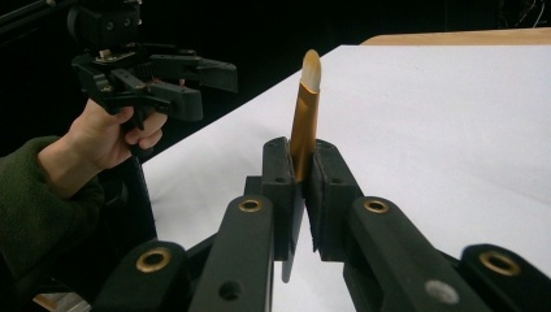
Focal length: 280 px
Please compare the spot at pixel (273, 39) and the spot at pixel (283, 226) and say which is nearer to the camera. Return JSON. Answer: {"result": "spot at pixel (283, 226)"}
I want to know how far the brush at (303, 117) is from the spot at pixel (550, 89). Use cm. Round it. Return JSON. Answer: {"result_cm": 32}
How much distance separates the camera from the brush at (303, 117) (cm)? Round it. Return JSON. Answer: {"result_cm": 9}
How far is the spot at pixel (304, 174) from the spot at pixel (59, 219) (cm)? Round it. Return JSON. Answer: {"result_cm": 31}
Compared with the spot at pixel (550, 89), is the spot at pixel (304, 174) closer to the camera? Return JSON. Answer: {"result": true}
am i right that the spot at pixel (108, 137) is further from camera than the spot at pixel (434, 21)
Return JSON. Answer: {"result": false}
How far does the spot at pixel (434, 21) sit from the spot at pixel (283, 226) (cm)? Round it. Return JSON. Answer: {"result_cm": 161}
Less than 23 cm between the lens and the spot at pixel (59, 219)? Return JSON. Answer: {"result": false}
